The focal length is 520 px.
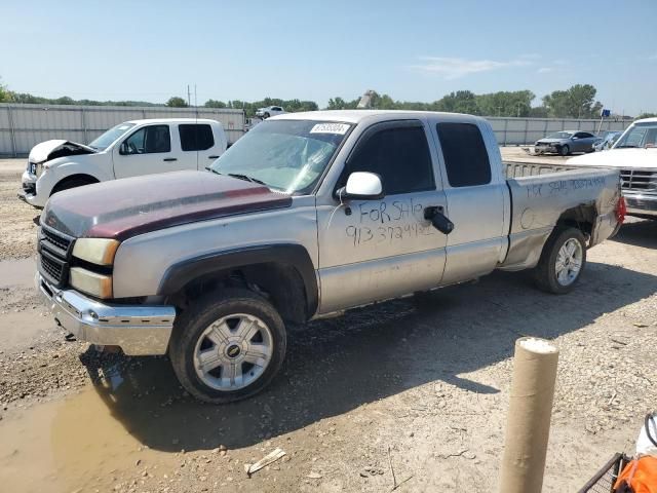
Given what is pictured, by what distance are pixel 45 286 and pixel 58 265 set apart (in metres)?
0.31

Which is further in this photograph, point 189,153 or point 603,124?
point 603,124

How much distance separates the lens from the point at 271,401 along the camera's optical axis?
3621 mm

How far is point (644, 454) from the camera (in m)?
2.29

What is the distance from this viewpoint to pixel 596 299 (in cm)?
582

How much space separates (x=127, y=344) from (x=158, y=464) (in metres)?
0.73

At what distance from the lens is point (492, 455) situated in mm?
3092

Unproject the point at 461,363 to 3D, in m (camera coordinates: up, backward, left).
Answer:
(-0.95, -4.24, -1.08)

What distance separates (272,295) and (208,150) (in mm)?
7579

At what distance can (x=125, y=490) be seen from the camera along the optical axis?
2.78 metres

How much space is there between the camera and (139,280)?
3.14 meters

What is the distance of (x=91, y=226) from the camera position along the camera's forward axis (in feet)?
10.6

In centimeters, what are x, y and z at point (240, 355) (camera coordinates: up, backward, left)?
(-75, -356, 60)

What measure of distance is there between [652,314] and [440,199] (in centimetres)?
285

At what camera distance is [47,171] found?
361 inches

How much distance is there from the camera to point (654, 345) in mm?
4648

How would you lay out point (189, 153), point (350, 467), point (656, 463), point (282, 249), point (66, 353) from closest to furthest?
point (656, 463) → point (350, 467) → point (282, 249) → point (66, 353) → point (189, 153)

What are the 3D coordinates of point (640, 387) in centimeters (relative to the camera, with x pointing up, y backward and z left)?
(-106, -392, -234)

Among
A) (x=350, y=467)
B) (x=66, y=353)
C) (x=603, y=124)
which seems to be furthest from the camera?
(x=603, y=124)

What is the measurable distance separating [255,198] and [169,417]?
156 centimetres

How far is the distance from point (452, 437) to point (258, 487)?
125 centimetres

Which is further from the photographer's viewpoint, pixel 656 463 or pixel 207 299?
pixel 207 299

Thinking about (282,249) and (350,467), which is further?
(282,249)
